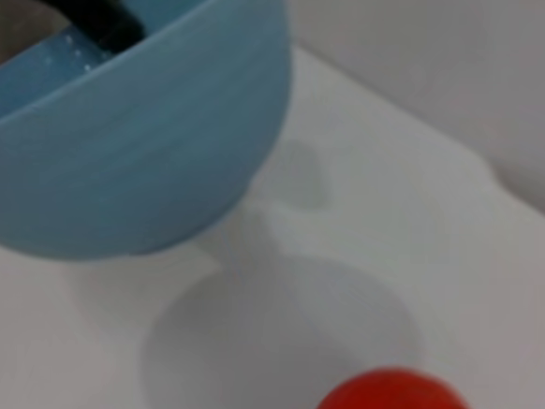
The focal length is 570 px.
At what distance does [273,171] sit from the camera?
46.6 cm

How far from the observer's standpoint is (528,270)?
1.249 ft

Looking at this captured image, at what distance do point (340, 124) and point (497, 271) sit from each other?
207 millimetres

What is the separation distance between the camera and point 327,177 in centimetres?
46.2

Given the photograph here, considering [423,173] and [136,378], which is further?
[423,173]

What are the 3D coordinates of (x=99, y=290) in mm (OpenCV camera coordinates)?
(-109, 55, 363)

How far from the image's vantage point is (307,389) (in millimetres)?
310

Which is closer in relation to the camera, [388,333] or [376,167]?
[388,333]

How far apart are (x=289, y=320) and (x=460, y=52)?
278mm

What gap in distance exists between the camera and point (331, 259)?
38.8 centimetres

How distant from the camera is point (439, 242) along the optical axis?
40.5 cm

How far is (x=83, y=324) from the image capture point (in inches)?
13.47

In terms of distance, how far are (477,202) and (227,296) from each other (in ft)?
0.701

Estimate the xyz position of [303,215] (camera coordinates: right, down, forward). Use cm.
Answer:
(2.4, 0.8, 42.3)

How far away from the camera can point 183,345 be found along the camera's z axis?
0.330m

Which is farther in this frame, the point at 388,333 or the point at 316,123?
the point at 316,123

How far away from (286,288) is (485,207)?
178 millimetres
